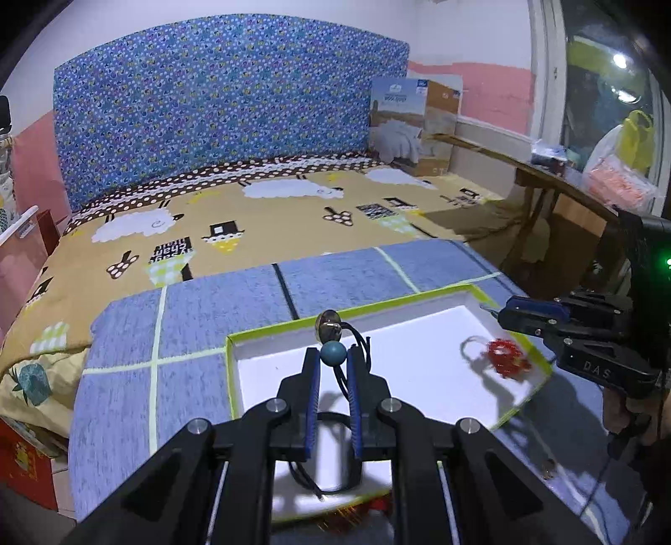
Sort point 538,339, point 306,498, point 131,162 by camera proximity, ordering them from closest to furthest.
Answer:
point 306,498 < point 538,339 < point 131,162

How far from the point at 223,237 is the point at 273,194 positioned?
331 millimetres

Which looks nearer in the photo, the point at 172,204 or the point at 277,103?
the point at 172,204

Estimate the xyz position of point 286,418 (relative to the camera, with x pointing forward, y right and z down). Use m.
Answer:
(0.070, -0.014, 0.039)

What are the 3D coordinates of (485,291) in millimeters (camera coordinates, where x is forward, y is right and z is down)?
(325, 221, 4)

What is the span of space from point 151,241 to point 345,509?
665 mm

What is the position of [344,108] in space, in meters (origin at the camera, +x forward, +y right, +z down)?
(1.157, 0.067, -0.978)

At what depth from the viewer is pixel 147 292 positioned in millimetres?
282

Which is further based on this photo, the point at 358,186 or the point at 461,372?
the point at 358,186

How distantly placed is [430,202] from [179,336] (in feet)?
2.821

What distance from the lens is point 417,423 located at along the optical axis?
64 mm

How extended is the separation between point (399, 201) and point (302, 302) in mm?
652

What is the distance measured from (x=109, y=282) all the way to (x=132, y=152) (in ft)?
2.815

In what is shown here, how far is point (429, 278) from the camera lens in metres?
0.339

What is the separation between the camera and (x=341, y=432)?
173mm

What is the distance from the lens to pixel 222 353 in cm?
22.6

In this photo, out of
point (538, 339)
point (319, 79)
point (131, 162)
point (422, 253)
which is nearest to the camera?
point (538, 339)

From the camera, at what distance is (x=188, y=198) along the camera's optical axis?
0.763 m

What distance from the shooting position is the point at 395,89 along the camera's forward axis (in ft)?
3.231

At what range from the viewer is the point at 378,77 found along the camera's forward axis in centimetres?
105.2

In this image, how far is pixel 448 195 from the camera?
37.28 inches

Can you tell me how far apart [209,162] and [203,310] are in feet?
3.537
